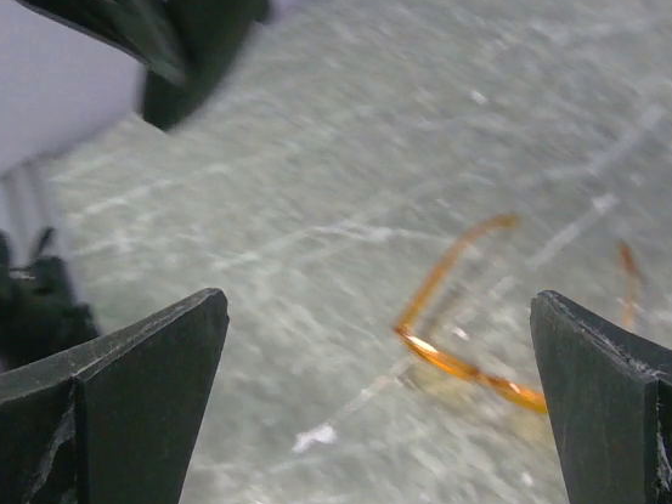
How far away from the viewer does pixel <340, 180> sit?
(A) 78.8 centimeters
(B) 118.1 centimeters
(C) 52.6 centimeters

C

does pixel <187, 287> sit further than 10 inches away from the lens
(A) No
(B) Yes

B

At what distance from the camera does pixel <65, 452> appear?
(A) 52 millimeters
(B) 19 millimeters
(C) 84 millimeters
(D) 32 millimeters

C

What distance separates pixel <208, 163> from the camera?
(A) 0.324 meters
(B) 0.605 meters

B

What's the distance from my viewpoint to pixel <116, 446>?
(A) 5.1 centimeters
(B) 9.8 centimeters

B

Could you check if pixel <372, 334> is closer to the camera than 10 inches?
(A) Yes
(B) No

B

